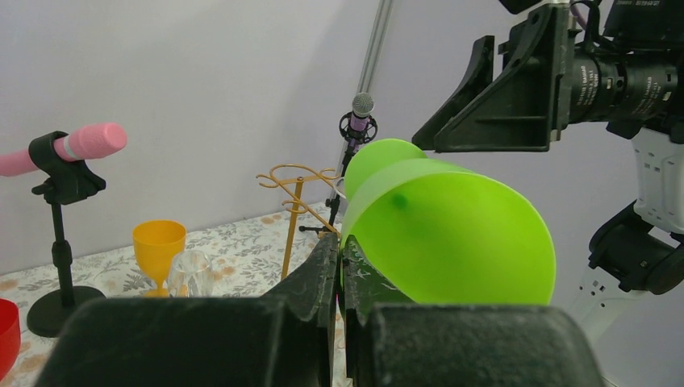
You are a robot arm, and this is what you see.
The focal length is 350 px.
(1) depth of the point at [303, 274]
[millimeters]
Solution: 96 mm
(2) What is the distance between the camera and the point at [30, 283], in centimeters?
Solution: 64 cm
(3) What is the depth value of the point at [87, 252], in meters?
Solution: 0.74 m
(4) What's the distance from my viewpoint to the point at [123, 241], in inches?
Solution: 31 in
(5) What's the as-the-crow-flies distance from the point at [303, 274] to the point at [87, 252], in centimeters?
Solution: 85 cm
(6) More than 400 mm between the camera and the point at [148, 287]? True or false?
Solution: true
